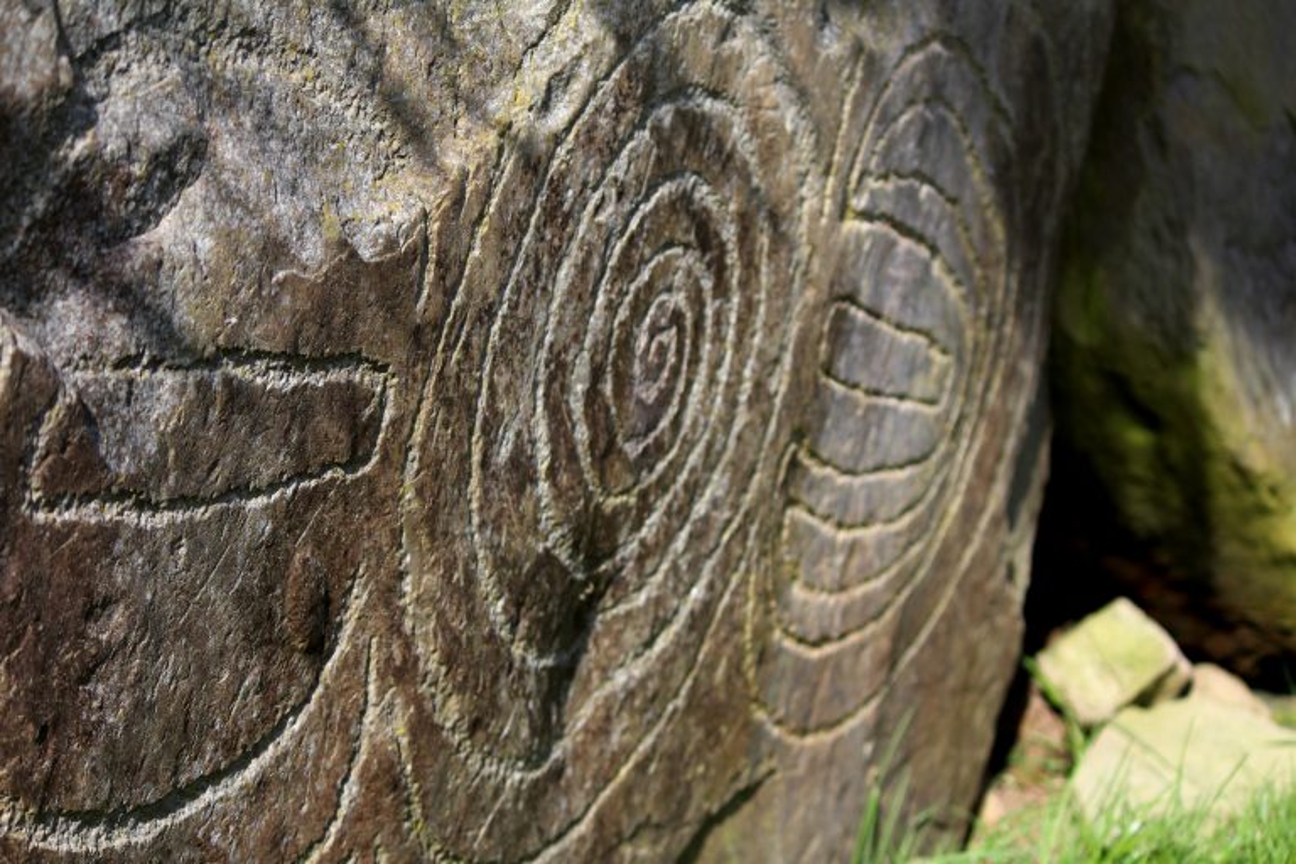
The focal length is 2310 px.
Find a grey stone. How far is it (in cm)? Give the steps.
Pixel: (1112, 664)
Edge pixels: (1043, 675), (1182, 652)
Apparent size = √((1182 − 1043)² + (675 − 652)²) = 141 px
True size ≈ 15.0 cm
Depth = focal length × true size ÷ apparent size = 2310 × 15.0 ÷ 141 = 245.7 cm
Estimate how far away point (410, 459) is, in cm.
151.5
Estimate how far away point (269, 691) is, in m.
1.45
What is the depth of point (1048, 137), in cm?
213.7
